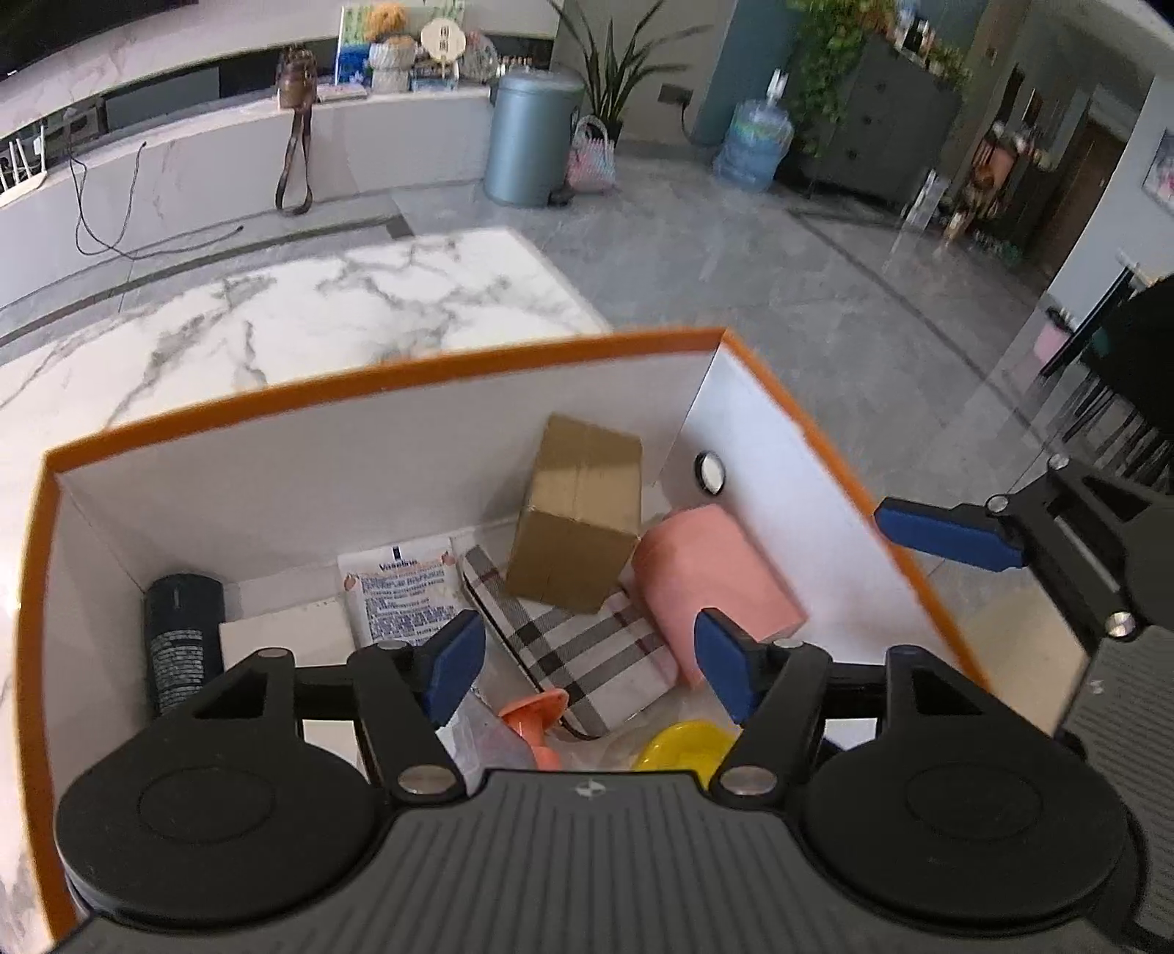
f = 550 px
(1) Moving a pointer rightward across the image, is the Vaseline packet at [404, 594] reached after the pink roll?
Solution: No
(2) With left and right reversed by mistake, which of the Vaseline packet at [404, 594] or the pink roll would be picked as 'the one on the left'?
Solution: The pink roll
